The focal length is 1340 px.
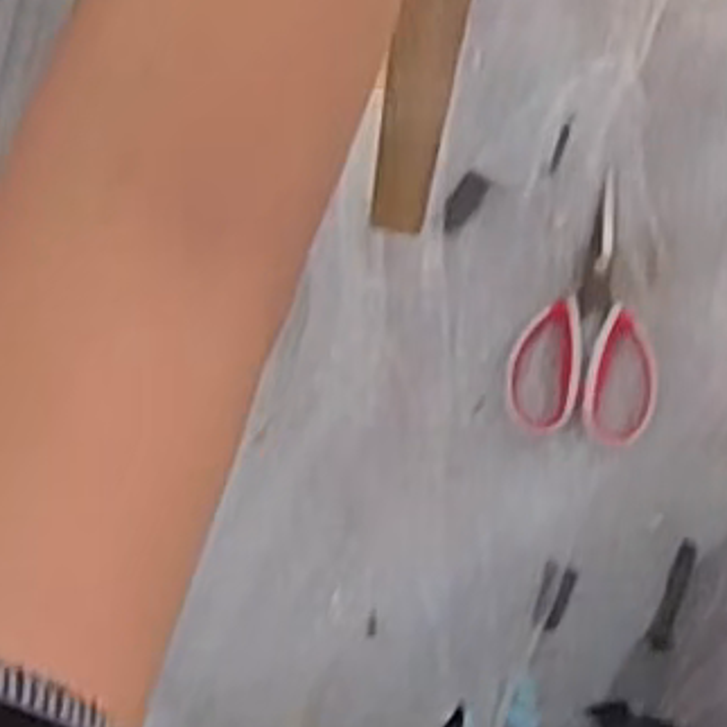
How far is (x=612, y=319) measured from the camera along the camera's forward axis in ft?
2.923

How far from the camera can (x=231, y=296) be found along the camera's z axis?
0.312 metres

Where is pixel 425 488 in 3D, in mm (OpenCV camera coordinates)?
(41, 82, 879)

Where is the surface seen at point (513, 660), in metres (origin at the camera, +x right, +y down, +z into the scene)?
(0.098, 0.194, 0.864)

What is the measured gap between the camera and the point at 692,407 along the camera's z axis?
884 millimetres

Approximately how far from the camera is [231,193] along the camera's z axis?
0.314m

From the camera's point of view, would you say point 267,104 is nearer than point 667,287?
Yes

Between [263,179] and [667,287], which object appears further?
[667,287]

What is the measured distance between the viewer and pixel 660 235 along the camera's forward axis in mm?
898

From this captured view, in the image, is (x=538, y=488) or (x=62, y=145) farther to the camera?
(x=538, y=488)

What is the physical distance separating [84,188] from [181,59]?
0.122 ft

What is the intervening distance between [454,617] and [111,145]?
61.9 centimetres

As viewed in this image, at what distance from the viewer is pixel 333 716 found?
865 mm

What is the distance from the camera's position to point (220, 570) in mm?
878

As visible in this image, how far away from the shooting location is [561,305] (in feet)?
2.929

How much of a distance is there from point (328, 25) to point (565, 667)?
61.9cm

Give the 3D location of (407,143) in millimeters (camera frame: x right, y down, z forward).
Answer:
(23, -112, 696)

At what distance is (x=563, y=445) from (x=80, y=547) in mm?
640

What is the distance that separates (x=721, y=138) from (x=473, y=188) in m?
0.175

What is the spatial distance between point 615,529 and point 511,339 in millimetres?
144

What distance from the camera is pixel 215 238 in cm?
31.0
